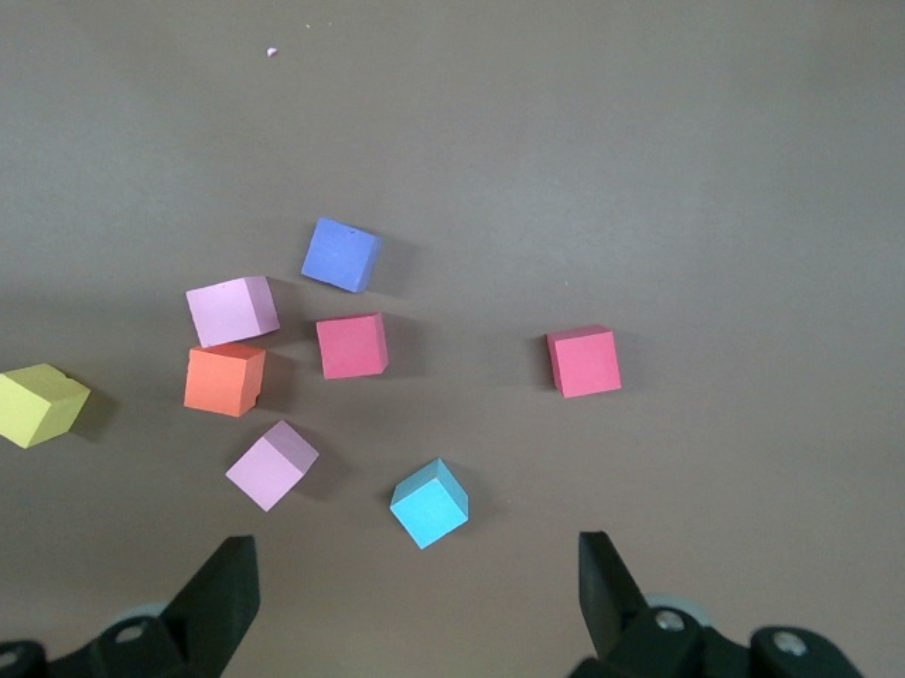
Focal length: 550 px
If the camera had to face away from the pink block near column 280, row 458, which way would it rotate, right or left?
Right

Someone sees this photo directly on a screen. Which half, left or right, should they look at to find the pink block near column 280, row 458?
Left

